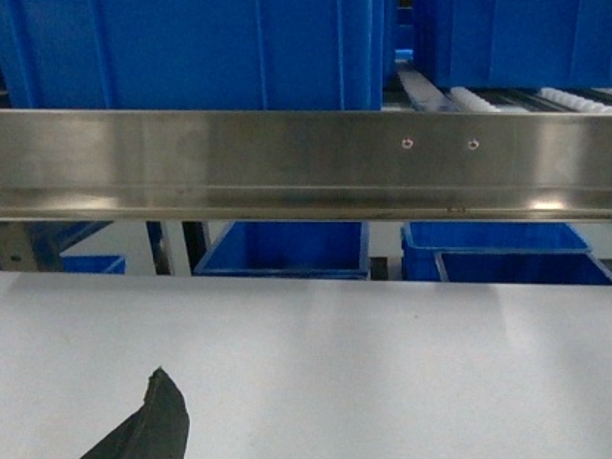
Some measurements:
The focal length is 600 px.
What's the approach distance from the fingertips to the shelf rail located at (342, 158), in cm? 42.2 centimetres
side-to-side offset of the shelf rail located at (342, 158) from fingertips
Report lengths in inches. Left by 1.7 inches
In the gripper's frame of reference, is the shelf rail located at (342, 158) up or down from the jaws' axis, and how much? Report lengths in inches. Down by 4.2 inches
